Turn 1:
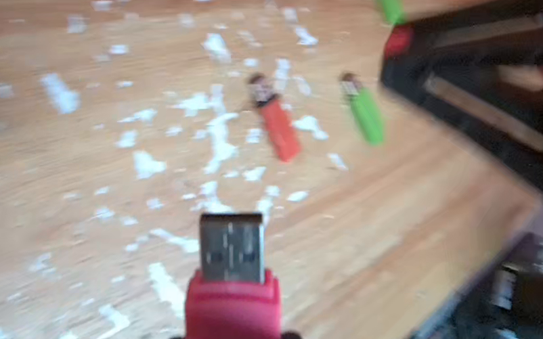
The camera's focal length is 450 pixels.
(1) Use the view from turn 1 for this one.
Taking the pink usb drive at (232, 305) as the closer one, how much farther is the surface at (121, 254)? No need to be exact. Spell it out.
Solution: One hundred forty-four millimetres
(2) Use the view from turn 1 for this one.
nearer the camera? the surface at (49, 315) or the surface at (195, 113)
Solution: The surface at (49, 315)
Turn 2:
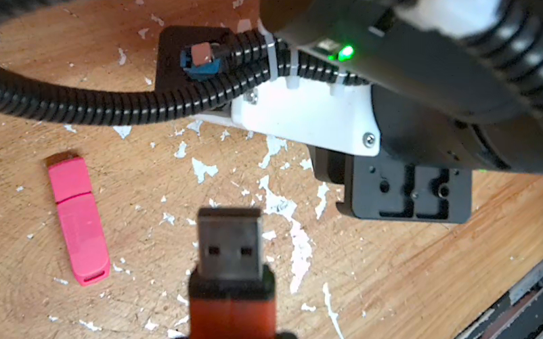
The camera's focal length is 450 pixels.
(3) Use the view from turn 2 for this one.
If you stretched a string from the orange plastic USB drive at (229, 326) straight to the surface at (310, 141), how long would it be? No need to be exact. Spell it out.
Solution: One hundred twenty-eight millimetres
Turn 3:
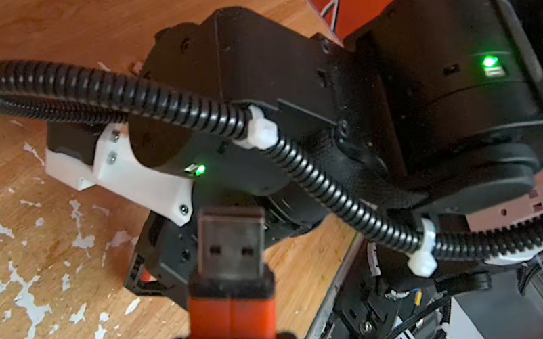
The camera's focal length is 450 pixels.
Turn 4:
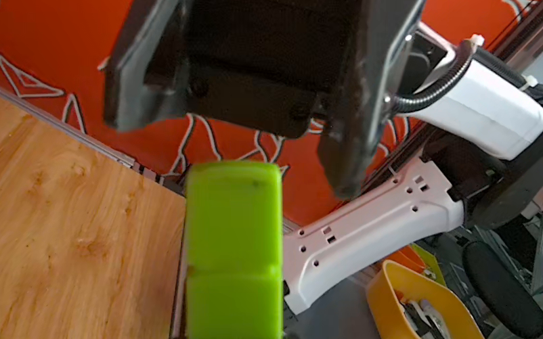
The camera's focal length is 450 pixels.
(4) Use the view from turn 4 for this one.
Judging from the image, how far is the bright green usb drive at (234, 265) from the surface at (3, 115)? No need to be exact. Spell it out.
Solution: Six hundred five millimetres
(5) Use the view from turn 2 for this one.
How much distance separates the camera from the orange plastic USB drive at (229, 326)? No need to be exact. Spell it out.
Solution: Eighty-eight millimetres
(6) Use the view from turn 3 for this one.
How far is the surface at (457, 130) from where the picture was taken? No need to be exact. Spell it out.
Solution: One hundred sixty-three millimetres
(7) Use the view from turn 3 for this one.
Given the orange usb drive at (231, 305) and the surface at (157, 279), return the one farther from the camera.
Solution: The surface at (157, 279)
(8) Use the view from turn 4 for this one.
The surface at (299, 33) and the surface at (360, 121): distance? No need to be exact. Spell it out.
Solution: Seventy-one millimetres
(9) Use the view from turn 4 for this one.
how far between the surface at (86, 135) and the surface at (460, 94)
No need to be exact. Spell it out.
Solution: Five hundred forty-nine millimetres
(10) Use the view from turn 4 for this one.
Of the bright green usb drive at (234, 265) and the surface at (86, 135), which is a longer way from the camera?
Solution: The surface at (86, 135)
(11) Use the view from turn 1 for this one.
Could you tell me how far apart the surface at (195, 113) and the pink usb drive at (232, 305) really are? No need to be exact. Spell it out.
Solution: One hundred eighty-five millimetres
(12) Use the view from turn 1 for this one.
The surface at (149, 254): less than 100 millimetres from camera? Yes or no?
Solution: No
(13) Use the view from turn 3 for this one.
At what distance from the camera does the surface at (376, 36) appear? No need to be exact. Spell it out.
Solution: One hundred ninety-eight millimetres
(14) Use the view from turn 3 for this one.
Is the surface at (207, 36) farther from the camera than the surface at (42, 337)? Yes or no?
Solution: No
